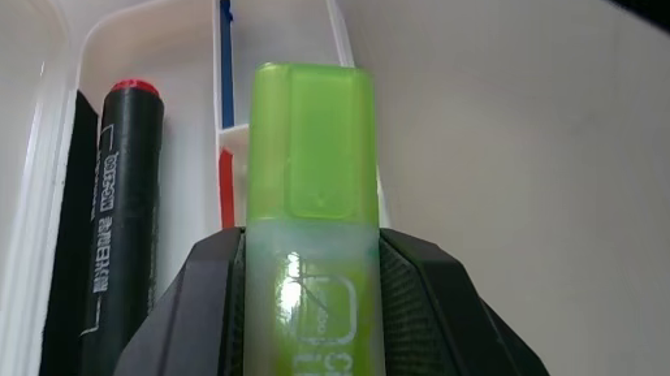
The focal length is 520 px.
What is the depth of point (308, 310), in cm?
8.2
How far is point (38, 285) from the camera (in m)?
0.131
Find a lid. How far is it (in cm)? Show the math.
Pixel: (311, 115)
Endpoints: (250, 142), (374, 146)
Span in the image = √((374 − 250)² + (146 − 142)²) = 124 px
Physical span ≈ 2.4 cm
Distance from the camera = focal length × physical span ÷ span in the image = 520 × 2.4 ÷ 124 = 10.1 cm
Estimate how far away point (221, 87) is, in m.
0.162
